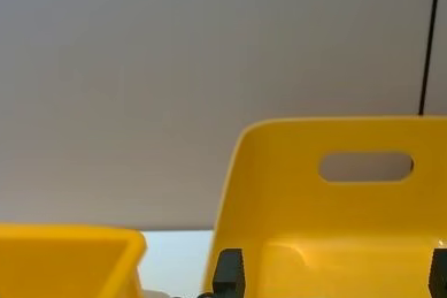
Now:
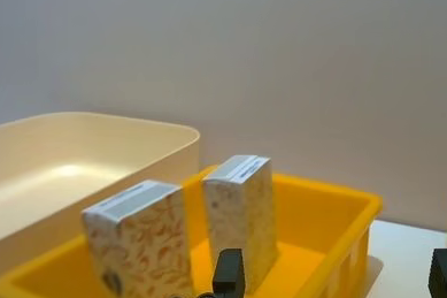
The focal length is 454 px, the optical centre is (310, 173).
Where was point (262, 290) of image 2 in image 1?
out of view
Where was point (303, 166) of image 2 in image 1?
[53, 186]
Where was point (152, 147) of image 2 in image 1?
out of view
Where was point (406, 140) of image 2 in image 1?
[175, 137]
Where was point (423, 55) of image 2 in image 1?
[169, 30]
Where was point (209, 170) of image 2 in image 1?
out of view
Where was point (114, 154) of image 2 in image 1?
out of view
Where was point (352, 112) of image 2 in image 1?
[96, 111]
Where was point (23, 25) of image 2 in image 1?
out of view
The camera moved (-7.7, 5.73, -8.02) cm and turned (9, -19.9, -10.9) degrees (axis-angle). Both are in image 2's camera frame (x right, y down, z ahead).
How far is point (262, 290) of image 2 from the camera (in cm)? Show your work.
Same point in image 1: out of view, so can't triangulate
Depth ≈ 38.3 cm
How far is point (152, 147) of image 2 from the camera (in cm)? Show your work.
Same point in image 1: out of view, so can't triangulate
Depth ≈ 57.6 cm
